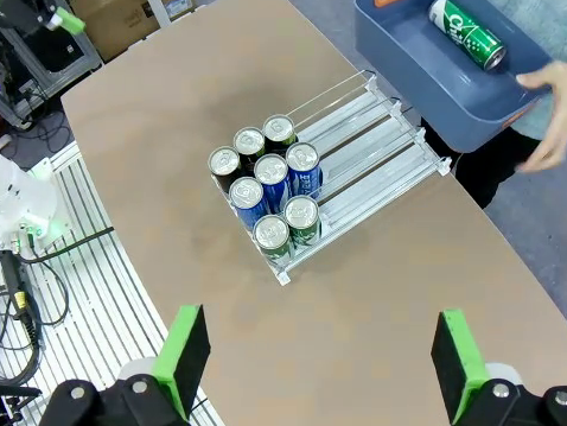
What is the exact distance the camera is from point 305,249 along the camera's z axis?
73.4 centimetres

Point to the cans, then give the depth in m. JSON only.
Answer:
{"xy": [269, 167], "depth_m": 0.648}

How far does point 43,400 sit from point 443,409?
0.864 metres

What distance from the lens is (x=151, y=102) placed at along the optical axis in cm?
88.9

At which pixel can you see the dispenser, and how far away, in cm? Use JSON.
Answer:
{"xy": [375, 135], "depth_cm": 80.1}

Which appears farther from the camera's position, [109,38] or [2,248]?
[109,38]

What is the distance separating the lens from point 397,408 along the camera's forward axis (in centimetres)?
64.3

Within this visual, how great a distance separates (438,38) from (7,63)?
6.962 feet

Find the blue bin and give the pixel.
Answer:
(414, 59)

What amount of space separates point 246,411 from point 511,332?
0.481m

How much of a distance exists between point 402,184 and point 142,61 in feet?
2.148

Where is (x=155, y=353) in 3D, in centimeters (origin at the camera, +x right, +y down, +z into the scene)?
(-27.2, 29.6, 84.7)

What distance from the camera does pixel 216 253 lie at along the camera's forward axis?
765 mm

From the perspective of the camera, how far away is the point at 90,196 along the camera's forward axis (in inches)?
38.42

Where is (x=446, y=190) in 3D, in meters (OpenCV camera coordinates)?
(0.303, -0.041, 0.754)

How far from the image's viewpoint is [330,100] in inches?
33.15

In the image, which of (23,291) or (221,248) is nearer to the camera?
(221,248)

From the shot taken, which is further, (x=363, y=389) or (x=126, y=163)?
(x=126, y=163)

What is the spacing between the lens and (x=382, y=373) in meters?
0.666

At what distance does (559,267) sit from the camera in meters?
1.533
